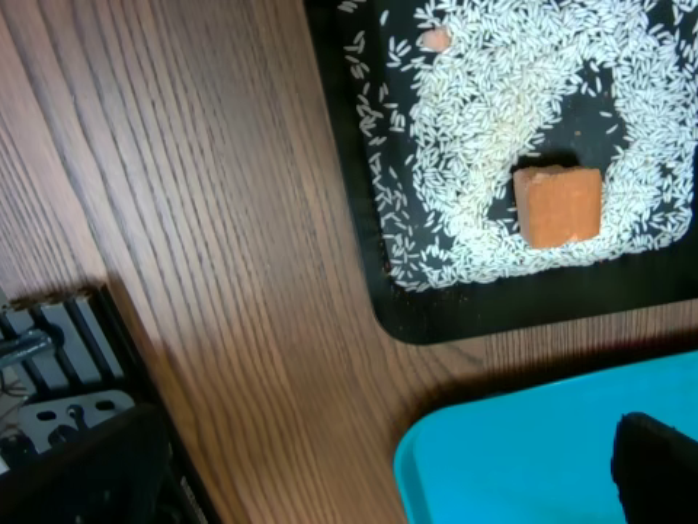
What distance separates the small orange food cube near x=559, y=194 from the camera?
22.3 cm
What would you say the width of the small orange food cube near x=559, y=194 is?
3.9 cm
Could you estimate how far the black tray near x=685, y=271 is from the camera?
26.3 cm
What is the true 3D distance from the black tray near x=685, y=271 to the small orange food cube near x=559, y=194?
10.1 cm
